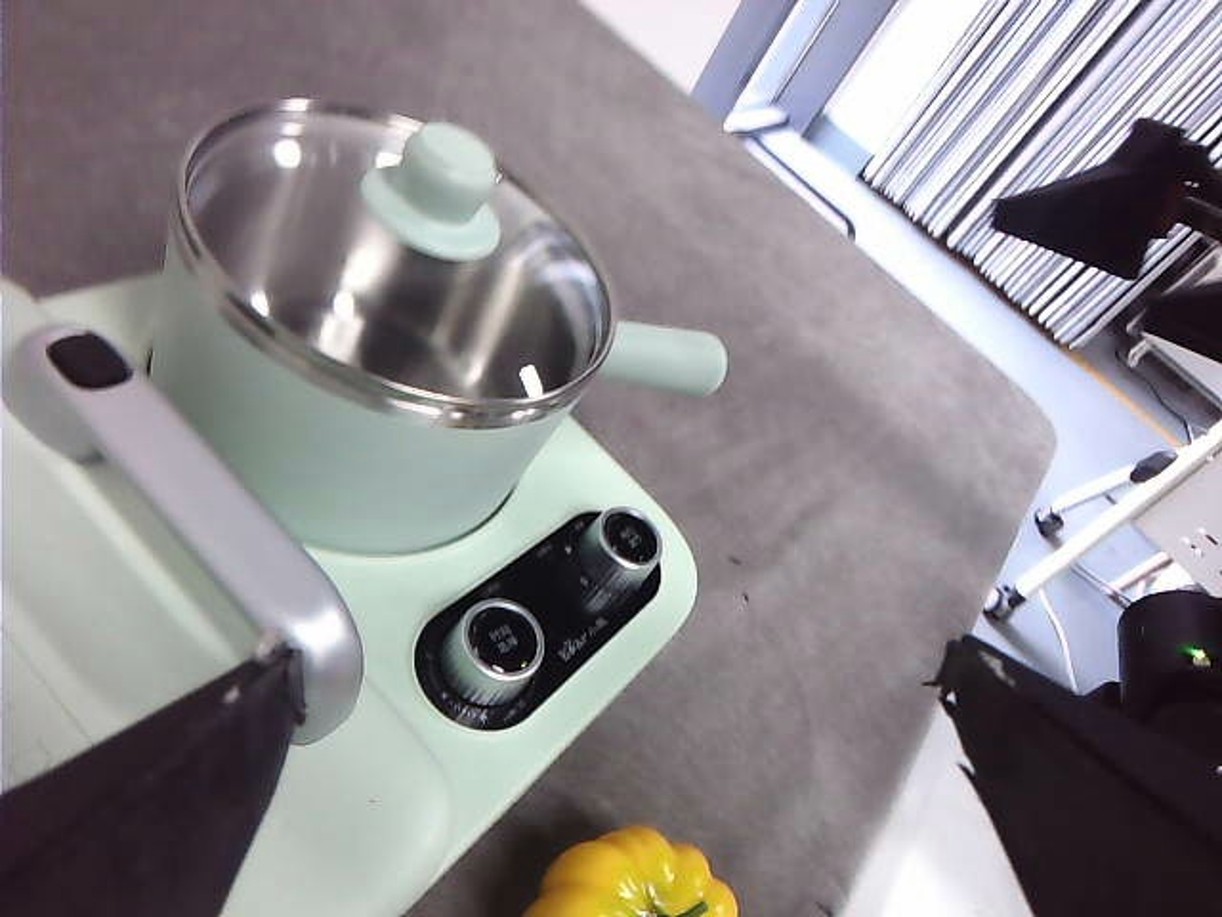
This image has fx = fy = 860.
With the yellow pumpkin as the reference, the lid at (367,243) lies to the left in the picture.
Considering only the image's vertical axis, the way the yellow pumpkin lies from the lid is down.
